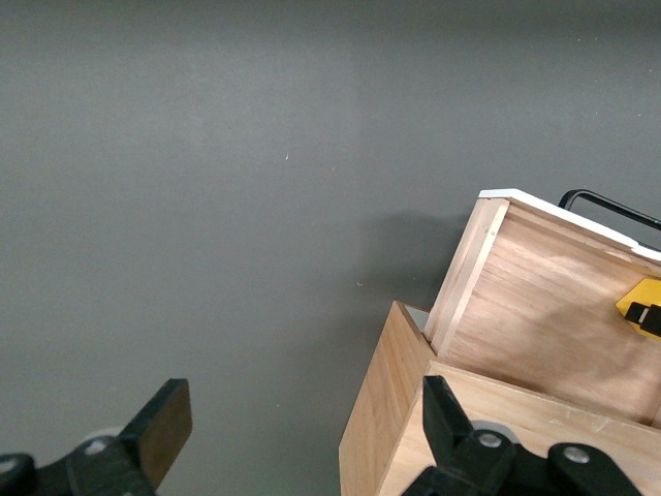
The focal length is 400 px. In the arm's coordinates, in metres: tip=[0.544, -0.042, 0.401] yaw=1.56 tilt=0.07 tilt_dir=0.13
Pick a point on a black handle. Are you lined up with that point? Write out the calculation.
Black handle: at (593, 196)
Spot straight below the gripper: (323, 251)
Offset right in the picture ≈ 0.280 m
Offset up in the picture ≈ 0.074 m
Picture right, in the arm's axes = (cos(yaw), sin(yaw)) = (cos(1.56), sin(1.56)) = (0.011, 1.000)
Picture up, in the arm's axes = (-sin(yaw), cos(yaw)) = (-1.000, 0.011)
Move = offset right · picture right + offset up · picture up = 0.280 · (0.011, 1.000) + 0.074 · (-1.000, 0.011) = (-0.071, 0.281) m
Target = tip + move = (0.544, -0.042) + (-0.071, 0.281) = (0.473, 0.239) m
Distance to move = √((-0.071)² + 0.281²) = 0.290 m
Lined up (within 0.02 m)? 0.290 ≥ 0.02, so no
